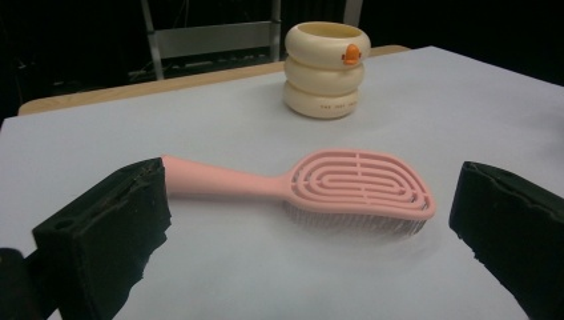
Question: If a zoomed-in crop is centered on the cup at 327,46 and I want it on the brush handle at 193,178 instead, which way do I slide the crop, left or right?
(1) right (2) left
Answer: (2) left

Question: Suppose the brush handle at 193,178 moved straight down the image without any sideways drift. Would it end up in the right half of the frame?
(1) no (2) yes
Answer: (1) no

